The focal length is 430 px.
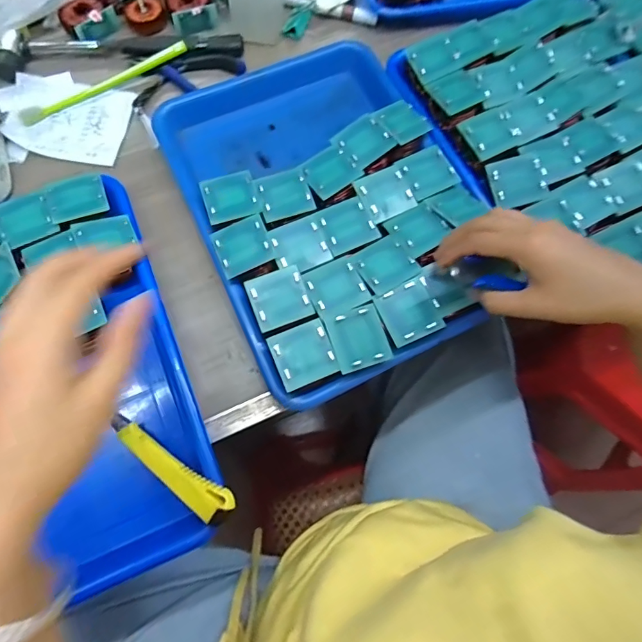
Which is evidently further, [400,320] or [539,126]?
[539,126]

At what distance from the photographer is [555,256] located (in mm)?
290

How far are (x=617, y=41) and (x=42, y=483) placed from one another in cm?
68.4

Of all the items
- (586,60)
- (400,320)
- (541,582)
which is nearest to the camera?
(541,582)

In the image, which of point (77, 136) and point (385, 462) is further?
point (385, 462)

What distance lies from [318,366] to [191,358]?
0.116m

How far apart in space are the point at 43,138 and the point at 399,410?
0.495 metres

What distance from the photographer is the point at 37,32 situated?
454mm

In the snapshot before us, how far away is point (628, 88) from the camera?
0.470 meters

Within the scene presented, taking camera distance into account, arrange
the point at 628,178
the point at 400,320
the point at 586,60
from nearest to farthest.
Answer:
the point at 400,320 → the point at 628,178 → the point at 586,60

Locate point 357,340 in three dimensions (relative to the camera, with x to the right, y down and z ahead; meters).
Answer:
(0.028, 0.013, 0.348)

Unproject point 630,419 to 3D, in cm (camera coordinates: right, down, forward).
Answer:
(44.9, 13.9, 68.3)

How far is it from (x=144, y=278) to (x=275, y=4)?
1.145ft

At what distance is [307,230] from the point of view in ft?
1.201

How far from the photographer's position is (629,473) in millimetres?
803

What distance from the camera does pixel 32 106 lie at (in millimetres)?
422

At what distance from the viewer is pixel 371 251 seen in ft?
1.214

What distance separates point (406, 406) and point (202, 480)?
0.275 meters

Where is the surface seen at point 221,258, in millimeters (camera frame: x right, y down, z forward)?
(-85, -55, 358)

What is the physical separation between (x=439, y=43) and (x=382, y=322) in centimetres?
31.2

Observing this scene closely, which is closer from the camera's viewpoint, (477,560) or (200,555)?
(477,560)

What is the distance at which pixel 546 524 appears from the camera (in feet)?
0.820

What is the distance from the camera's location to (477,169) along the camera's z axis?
427mm
